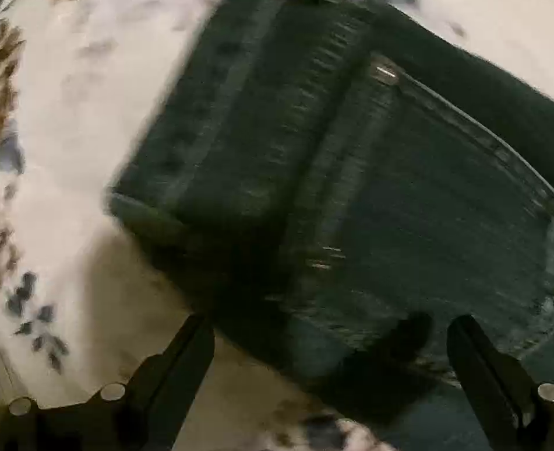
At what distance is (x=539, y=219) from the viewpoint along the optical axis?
0.138 metres

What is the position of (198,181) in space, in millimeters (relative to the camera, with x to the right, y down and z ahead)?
(-40, -22, 177)

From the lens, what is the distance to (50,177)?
0.229 m

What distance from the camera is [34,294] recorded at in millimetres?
230

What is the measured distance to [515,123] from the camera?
14.2 cm

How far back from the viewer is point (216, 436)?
21.4 cm

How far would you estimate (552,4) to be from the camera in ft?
0.539

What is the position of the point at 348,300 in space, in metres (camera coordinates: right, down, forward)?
(0.033, 0.036, 0.164)

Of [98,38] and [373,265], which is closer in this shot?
[373,265]

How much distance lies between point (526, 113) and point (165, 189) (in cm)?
19.0

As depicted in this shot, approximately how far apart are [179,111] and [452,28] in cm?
17.7

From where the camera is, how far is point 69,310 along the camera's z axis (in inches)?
8.94

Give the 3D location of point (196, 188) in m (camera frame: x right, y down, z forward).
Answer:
(-0.041, -0.018, 0.177)

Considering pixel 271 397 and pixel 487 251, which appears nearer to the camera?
pixel 487 251

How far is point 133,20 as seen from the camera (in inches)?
8.83

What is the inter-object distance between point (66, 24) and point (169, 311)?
267mm

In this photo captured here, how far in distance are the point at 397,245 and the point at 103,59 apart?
24.1cm

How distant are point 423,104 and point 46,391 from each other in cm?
33.9

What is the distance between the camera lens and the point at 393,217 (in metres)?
0.159

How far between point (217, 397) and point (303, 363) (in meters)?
0.085

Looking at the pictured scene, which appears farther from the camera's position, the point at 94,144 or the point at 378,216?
the point at 94,144
